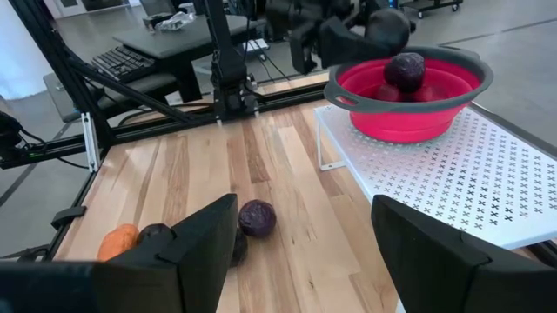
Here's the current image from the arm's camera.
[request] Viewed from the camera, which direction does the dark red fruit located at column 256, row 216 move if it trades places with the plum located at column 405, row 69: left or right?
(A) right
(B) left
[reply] A
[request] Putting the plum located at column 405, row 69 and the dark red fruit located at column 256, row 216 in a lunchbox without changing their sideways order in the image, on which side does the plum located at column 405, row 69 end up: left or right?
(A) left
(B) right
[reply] B
